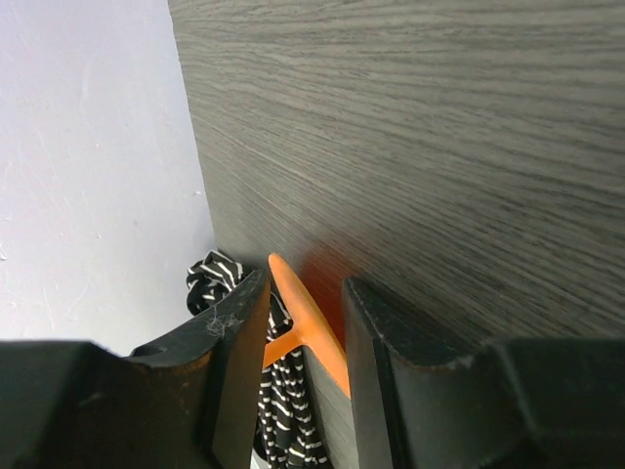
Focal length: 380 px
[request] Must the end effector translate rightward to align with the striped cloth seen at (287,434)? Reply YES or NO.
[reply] NO.
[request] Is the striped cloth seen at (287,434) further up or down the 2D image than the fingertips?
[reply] Down.
